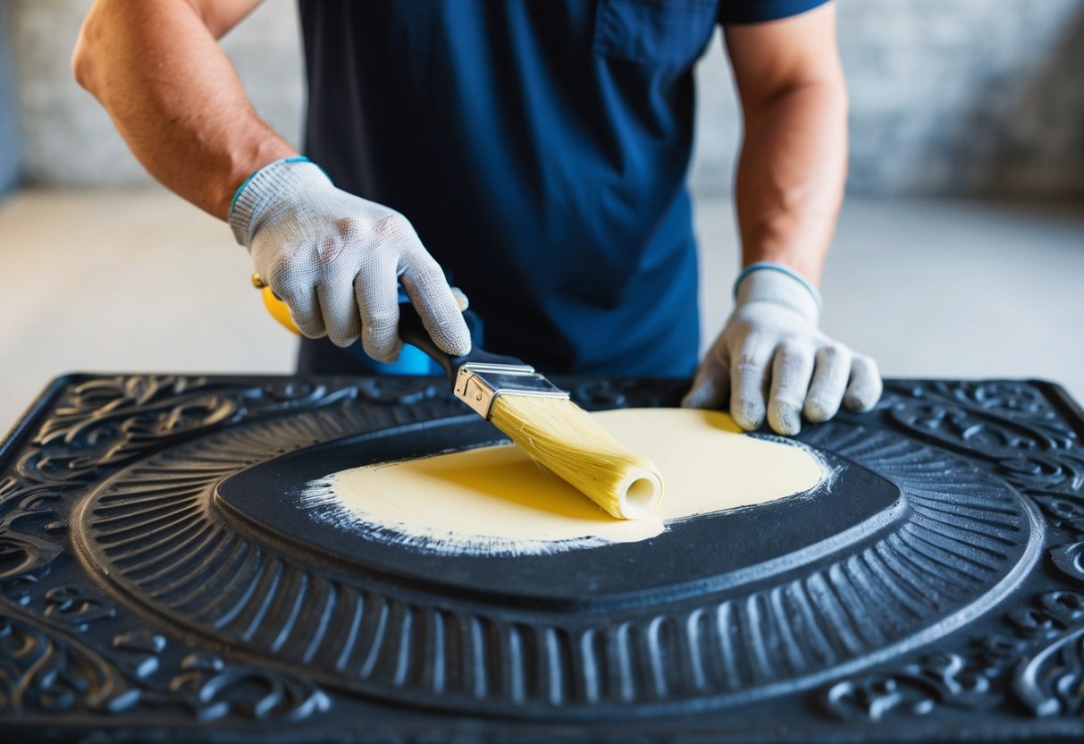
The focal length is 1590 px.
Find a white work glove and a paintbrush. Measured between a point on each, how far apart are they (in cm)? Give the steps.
White work glove: pixel (340, 260), depth ≈ 96.1 cm
Paintbrush: pixel (533, 418), depth ≈ 93.0 cm
Difference in the image plane ≈ 14.9 cm
Depth difference = 96.1 − 93.0 = 3.1 cm
Distance = √(difference in the image plane² + depth difference²) = √(14.9² + 3.1²) = 15.2 cm
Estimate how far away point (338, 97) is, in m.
1.22
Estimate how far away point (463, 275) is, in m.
1.23
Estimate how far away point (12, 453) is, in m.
0.98
